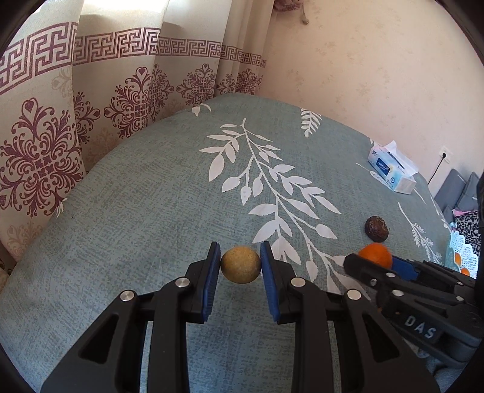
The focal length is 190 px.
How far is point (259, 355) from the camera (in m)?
0.095
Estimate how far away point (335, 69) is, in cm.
78.3
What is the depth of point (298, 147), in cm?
33.3
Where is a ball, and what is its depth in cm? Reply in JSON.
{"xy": [240, 264], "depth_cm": 11.3}
